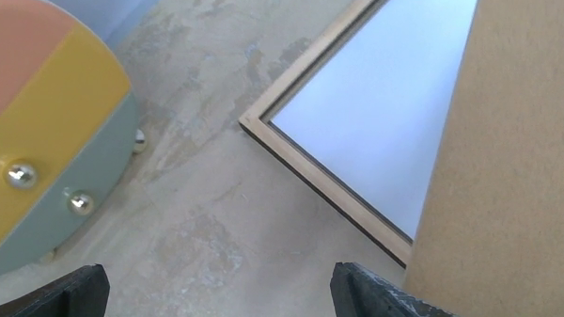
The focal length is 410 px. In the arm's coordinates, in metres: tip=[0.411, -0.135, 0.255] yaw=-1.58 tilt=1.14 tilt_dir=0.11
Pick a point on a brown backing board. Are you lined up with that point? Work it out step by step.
Brown backing board: pixel (257, 122)
Where the gripper would land, going straight down: (293, 306)
Offset right in the image ≈ -0.027 m
Offset up in the image ≈ 0.173 m
Image right, in the arm's axes = (cos(yaw), sin(yaw)) = (cos(-1.58), sin(-1.58)) = (-0.009, -1.000)
Image up, in the arm's axes = (-sin(yaw), cos(yaw)) = (1.000, -0.009)
Move = offset right × image right + offset up × image up = -0.027 × (-0.009, -1.000) + 0.173 × (1.000, -0.009) = (0.173, 0.025) m
New position = tip + move = (0.411, -0.135) + (0.173, 0.025) = (0.584, -0.110) m
Distance to move = √(0.173² + 0.025²) = 0.175 m
Lined up (within 0.02 m)? 0.175 ≥ 0.02, so no
